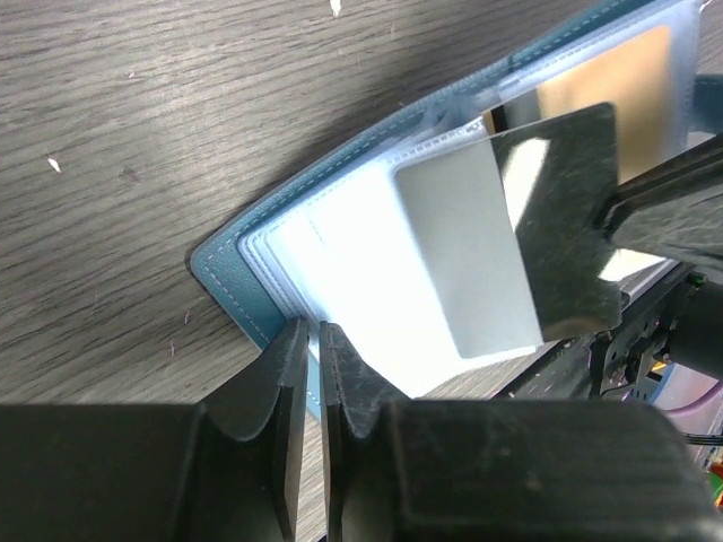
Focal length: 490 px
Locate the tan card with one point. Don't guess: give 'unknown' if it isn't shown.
620,86
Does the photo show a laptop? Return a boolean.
False
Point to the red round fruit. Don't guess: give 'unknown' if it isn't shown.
unknown
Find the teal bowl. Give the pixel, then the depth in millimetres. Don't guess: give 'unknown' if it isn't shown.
unknown
